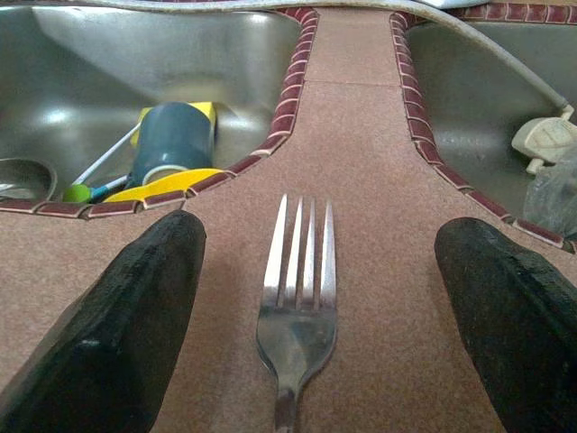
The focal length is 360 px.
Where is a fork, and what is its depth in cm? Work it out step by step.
Location: (295, 328)
Opposite edges: (260, 310), (336, 322)
Span in pixels = √((336 − 260)² + (322 − 310)²) = 77 px
Physical span ≈ 2.3 cm
Distance = focal length × physical span / span in pixels = 360 × 2.3 / 77 = 10.8 cm
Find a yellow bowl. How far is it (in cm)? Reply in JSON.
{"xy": [178, 180], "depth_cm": 31.4}
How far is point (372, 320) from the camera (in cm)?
11.0
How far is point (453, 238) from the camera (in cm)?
9.4
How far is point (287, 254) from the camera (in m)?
0.129
